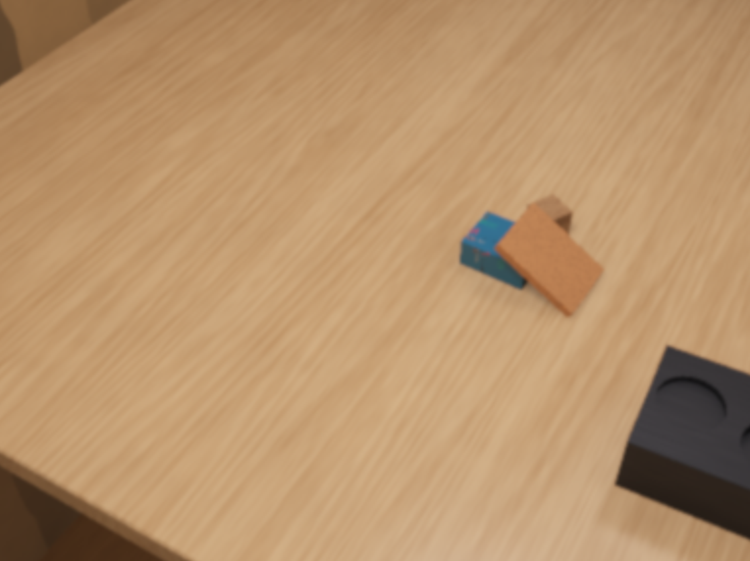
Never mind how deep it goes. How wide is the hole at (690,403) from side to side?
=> Roughly 2.1 inches
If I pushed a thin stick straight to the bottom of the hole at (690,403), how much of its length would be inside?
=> Roughly 0.3 inches
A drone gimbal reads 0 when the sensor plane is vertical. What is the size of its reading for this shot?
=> Roughly 45°
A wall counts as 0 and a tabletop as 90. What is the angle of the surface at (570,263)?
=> Roughly 60°
